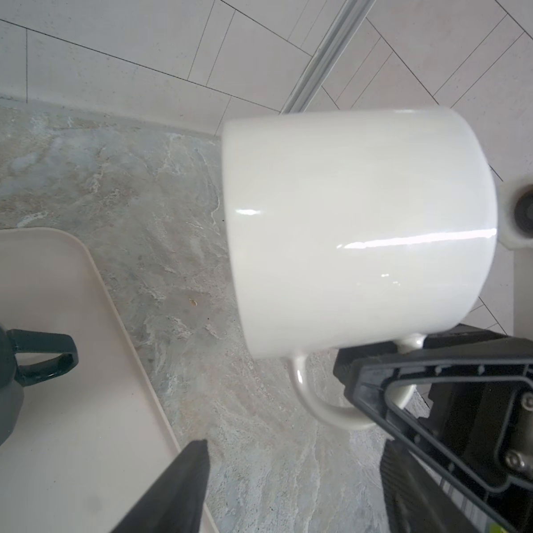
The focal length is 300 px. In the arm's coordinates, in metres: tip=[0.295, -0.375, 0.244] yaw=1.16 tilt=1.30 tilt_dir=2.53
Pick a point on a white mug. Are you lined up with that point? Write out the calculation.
White mug: at (361, 195)
Going straight down, the gripper lands at: (125, 527)
Offset right in the image ~ -0.017 m (as if seen from straight overhead; perspective puts the point's pixel right of the landing spot)
Offset up in the image ~ 0.047 m
Image right, in the arm's axes = (cos(yaw), sin(yaw)) = (cos(1.16), sin(1.16)) = (0.399, 0.917)
Image up, in the arm's axes = (-sin(yaw), cos(yaw)) = (-0.917, 0.399)
Move = offset right * image right + offset up * image up = -0.017 * (0.399, 0.917) + 0.047 * (-0.917, 0.399) = (-0.050, 0.003) m
Goal = tip + move = (0.295, -0.375) + (-0.050, 0.003) = (0.245, -0.372) m
Length of the move = sqrt((-0.050)**2 + 0.003**2) = 0.050 m
Lined up (within 0.02 m)? 0.050 >= 0.02, so no
